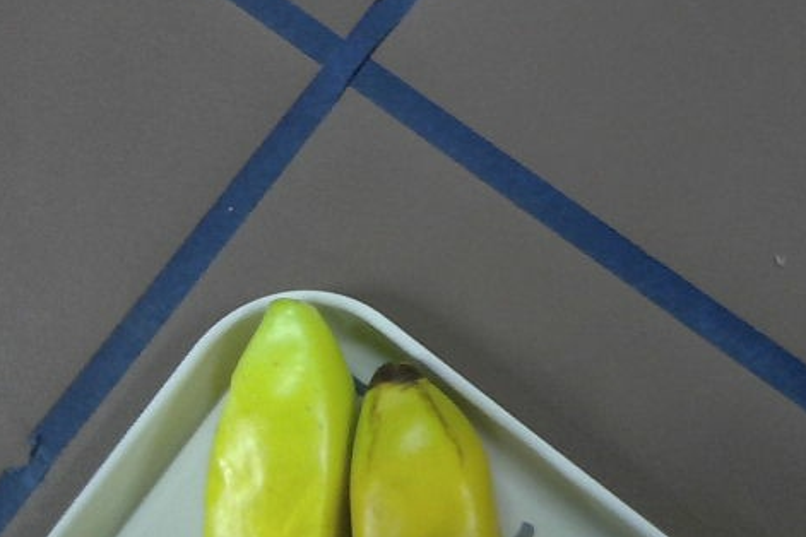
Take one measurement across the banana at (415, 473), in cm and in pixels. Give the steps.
Actual size ≈ 3.0 cm
Edge pixels: (352, 478), (488, 469)
Apparent size = sqrt((488 - 352)^2 + (478 - 469)^2) = 136 px
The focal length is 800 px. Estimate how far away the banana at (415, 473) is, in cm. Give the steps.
Distance from the camera = focal length * actual size / apparent size = 800 * 3.0 / 136 = 17.6 cm
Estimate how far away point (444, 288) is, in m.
0.21
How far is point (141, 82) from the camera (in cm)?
23.0
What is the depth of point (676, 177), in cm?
21.4
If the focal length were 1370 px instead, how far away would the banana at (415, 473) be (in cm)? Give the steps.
Distance from the camera = focal length * actual size / apparent size = 1370 * 3.0 / 136 = 30.2 cm
